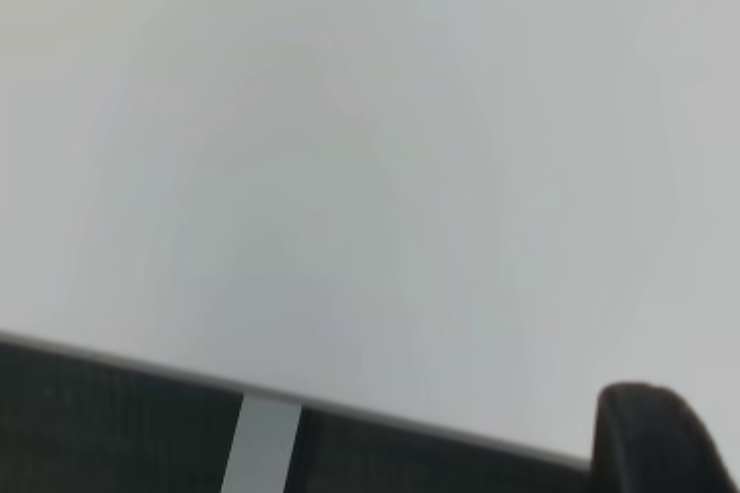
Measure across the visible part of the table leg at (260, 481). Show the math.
Real size ≈ 6.7 cm
Edges: (225, 474), (284, 487)
Size in pixels = √((284 - 225)² + (487 - 474)²) = 60 px
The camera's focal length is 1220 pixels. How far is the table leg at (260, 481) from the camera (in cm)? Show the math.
Distance from the camera = focal length · real size / size in pixels = 1220 · 6.7 / 60 = 136.2 cm
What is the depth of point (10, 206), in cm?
50.4
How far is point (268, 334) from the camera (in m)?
0.482
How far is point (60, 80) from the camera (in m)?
0.525
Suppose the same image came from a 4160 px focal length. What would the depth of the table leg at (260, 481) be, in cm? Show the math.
Distance from the camera = focal length · real size / size in pixels = 4160 · 6.7 / 60 = 464.5 cm
